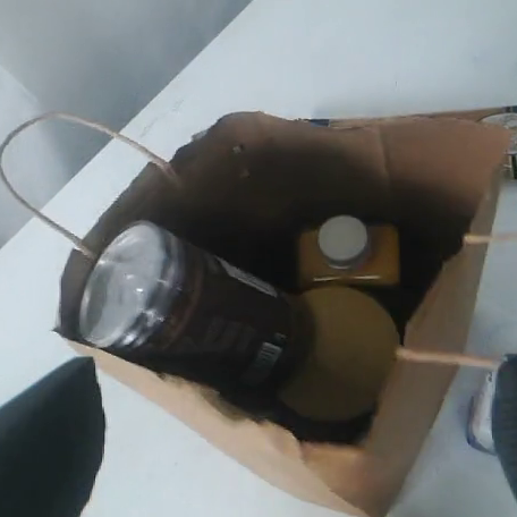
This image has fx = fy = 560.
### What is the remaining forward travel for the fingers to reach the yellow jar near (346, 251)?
Around 27.6cm.

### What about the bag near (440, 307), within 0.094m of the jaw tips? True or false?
False.

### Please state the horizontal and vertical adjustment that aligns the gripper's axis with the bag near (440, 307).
Right by 7.4cm; down by 5.6cm.

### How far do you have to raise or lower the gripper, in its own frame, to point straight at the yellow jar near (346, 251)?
Down by 7.3cm.

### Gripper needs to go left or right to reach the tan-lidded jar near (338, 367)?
Right.

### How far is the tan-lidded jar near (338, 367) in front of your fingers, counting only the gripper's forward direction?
Around 20.6cm.

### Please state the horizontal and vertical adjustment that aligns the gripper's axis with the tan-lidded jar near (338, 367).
Right by 2.9cm; down by 12.6cm.

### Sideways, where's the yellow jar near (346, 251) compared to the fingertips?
Right by 3.9cm.

